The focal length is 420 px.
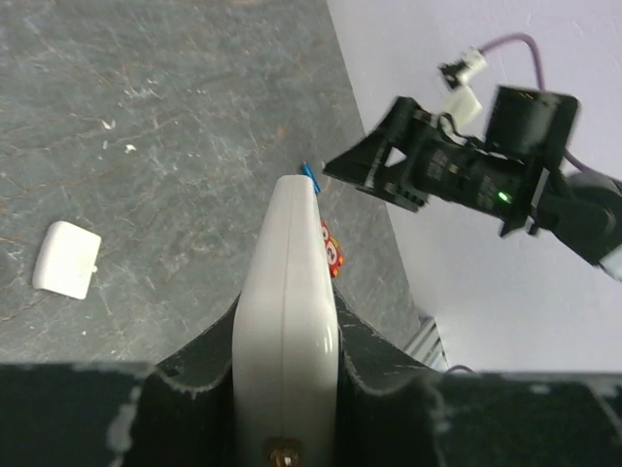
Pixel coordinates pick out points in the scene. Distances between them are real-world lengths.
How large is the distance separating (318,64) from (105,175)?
0.45 metres

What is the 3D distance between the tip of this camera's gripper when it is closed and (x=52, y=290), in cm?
20.5

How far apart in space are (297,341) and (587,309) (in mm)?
775

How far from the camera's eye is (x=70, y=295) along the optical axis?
11.03 inches

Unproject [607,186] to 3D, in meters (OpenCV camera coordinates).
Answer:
(0.248, -0.039, 0.355)

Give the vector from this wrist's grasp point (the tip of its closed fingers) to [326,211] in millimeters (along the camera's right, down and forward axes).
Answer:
(28, -50, 442)

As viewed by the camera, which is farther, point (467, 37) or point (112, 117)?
point (467, 37)

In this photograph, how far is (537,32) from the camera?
2.161 ft

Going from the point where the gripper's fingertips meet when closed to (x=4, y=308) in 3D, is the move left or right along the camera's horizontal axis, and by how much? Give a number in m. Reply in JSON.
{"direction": "left", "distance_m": 0.181}

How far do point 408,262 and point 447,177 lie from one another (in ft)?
1.41

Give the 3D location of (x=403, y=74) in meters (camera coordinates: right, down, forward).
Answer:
(0.170, -0.292, 0.774)

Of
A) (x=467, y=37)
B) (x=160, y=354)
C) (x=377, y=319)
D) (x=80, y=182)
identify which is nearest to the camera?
(x=80, y=182)

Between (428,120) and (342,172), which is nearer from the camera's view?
(428,120)

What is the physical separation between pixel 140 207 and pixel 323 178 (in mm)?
312

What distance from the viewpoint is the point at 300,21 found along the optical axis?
65.6 centimetres

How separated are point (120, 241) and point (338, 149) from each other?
417 mm

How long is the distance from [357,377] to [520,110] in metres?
0.36

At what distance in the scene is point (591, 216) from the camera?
0.35 metres

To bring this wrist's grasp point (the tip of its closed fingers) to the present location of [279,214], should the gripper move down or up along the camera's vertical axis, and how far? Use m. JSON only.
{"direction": "up", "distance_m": 0.025}

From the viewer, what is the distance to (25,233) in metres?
0.27

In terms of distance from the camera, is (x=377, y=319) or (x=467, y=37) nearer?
(x=377, y=319)

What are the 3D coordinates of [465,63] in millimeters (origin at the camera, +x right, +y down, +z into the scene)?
(156, -172, 429)

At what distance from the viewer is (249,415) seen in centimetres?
7.2

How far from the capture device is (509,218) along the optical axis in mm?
389

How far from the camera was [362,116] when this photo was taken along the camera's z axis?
0.78 m

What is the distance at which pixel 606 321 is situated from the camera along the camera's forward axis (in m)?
0.68

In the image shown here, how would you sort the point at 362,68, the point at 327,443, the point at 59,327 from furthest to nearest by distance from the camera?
the point at 362,68 > the point at 59,327 > the point at 327,443
